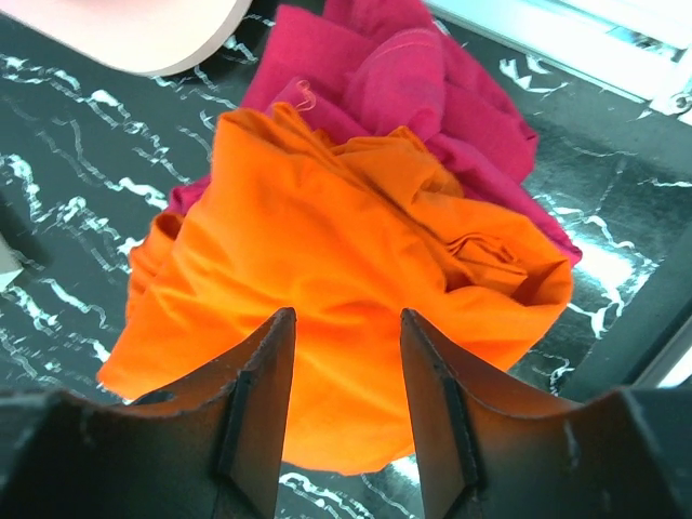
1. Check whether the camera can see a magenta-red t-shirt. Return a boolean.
True
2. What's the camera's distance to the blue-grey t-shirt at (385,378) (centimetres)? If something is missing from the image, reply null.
null
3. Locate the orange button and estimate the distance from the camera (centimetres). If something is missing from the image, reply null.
null
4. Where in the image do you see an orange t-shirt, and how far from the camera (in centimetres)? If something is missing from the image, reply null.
(346,249), 19.7 cm
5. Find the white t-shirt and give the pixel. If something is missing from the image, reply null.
null
